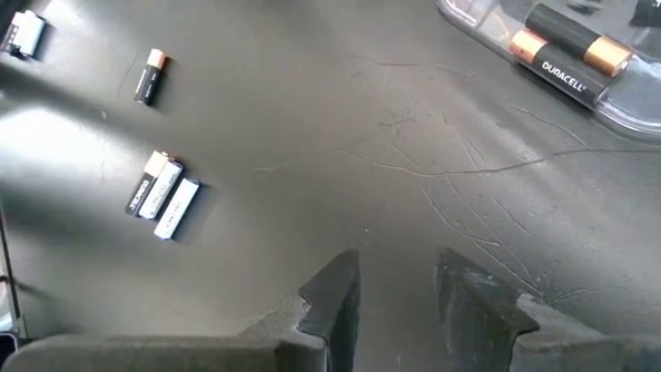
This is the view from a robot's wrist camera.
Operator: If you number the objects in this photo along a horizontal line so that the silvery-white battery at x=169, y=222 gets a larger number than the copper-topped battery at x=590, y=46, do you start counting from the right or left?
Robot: right
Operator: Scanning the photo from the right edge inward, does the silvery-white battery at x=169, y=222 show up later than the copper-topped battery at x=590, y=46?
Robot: yes
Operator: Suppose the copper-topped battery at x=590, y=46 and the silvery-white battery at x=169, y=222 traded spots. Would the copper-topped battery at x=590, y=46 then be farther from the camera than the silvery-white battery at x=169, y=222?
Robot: yes
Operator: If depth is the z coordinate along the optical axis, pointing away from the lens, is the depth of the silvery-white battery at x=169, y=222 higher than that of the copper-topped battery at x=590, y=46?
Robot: yes
